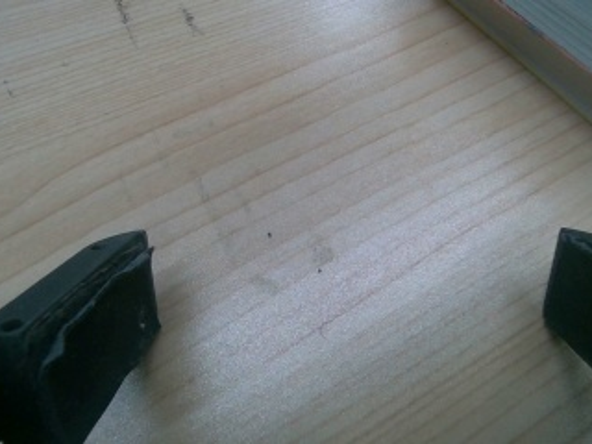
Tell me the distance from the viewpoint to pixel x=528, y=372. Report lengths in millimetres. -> about 90 millimetres
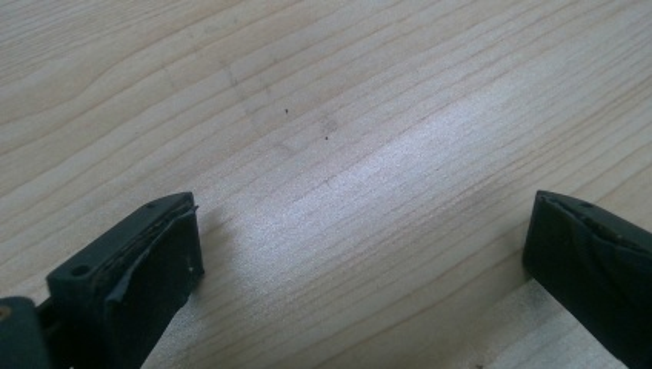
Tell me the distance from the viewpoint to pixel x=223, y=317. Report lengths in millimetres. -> about 95 millimetres
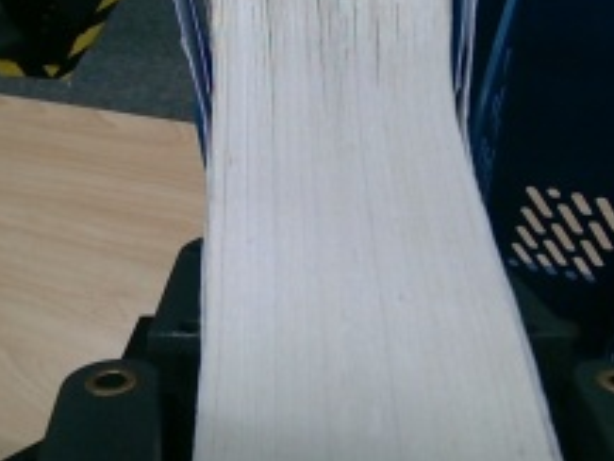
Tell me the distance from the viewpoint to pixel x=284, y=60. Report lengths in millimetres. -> about 100 millimetres
